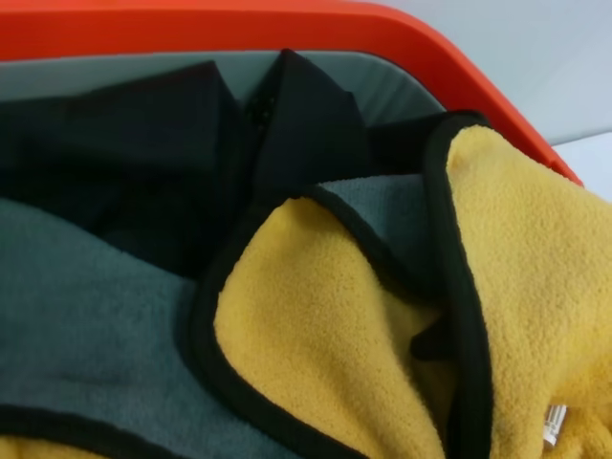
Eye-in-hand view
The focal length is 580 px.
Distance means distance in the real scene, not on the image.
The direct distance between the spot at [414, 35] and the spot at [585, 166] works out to 44.5 cm.
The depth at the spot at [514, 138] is 30.0 cm.
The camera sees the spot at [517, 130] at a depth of 29.7 cm.
